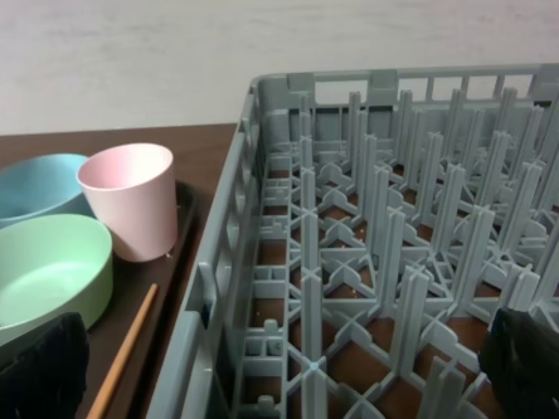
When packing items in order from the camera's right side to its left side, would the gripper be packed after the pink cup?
no

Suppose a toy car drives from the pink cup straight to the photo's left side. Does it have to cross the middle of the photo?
no

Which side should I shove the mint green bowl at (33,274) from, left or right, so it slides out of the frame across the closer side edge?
right

